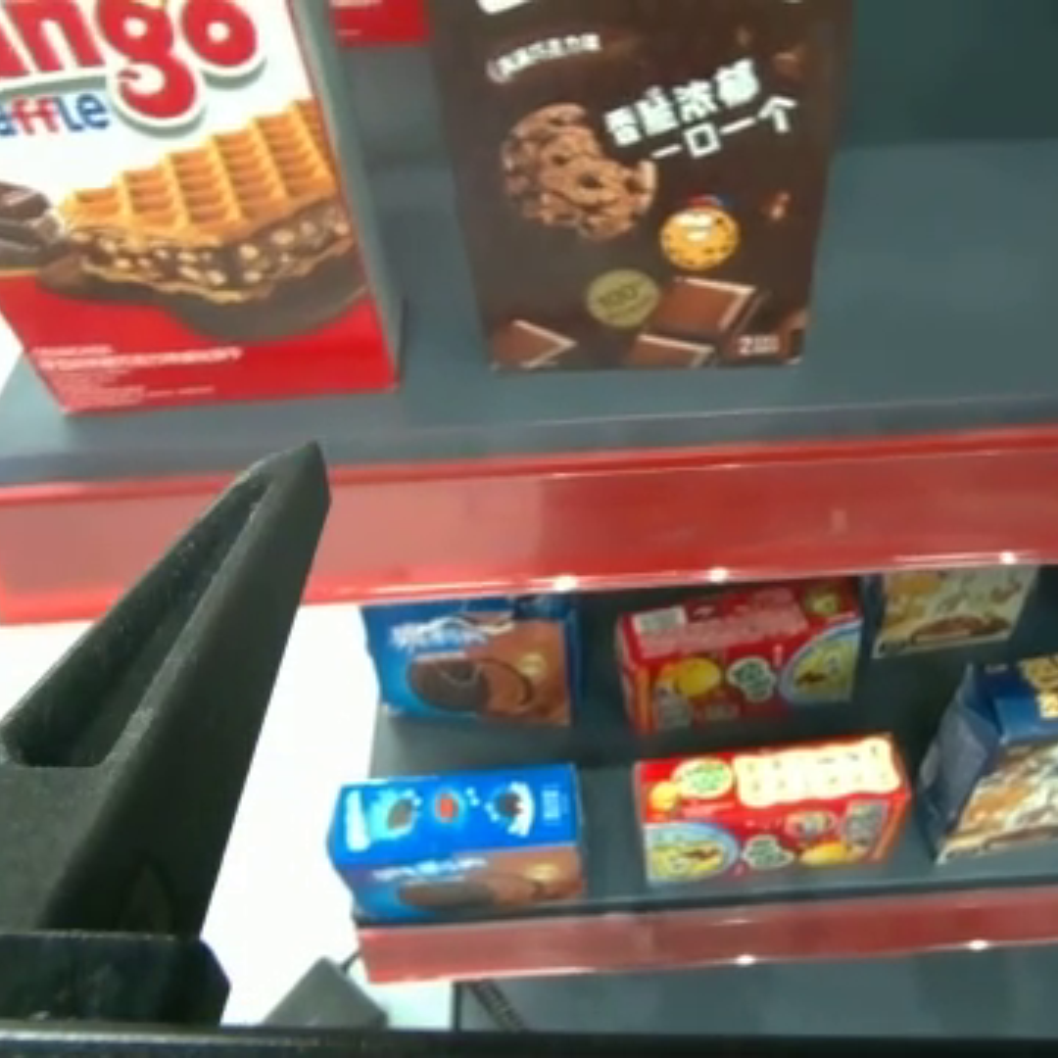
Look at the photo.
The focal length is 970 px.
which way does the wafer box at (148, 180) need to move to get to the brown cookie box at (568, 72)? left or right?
right
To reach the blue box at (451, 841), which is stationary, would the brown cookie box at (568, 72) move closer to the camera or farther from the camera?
farther
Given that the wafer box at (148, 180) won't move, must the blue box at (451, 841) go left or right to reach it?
left
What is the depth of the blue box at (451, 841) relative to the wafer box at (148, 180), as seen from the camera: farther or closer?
farther
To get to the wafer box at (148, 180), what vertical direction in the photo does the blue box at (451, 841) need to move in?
up
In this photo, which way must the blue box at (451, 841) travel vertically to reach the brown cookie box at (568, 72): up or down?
up
